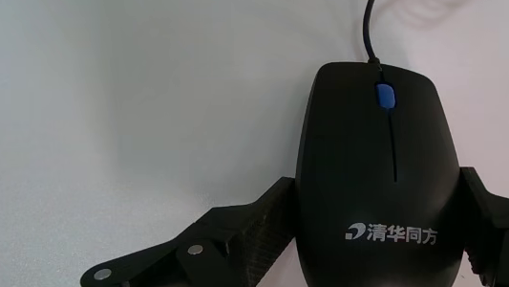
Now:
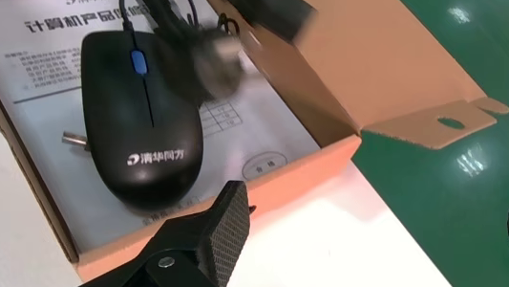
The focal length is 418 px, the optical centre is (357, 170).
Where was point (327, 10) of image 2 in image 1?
out of view
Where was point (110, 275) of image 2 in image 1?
on the gripper
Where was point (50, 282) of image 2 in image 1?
out of view
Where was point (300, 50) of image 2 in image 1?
out of view
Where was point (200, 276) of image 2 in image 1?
on the gripper
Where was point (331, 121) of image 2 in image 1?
out of view
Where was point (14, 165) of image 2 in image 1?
out of view
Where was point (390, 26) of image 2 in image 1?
out of view
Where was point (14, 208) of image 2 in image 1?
out of view
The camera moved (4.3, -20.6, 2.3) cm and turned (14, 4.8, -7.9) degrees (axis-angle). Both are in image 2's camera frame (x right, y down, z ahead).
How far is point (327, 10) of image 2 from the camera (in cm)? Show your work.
Same point in image 1: out of view, so can't triangulate
Estimated depth ≈ 35.7 cm
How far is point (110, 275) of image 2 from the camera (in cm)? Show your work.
Same point in image 1: it moves with the camera, so can't triangulate
Estimated depth ≈ 9.7 cm
